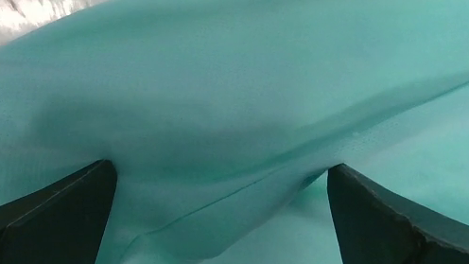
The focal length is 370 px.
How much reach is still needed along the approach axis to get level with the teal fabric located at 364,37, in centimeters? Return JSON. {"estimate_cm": 4}
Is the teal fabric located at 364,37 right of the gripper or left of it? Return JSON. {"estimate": "right"}
